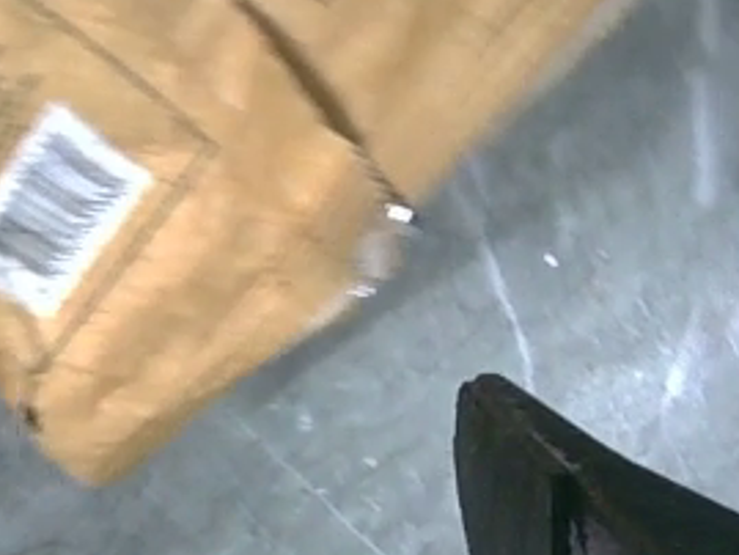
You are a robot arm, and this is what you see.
- camera-to-point (542, 394) distance: 24 centimeters
- distance from point (542, 394) to point (671, 50): 8 centimeters
- straight-line distance point (42, 377) to point (94, 333): 2 centimeters
- point (94, 333) camera range: 20 centimeters
- estimated depth of point (42, 377): 21 centimeters
- point (586, 70) distance from point (674, 509): 12 centimeters
- deeper of point (586, 70) and point (103, 501): point (103, 501)
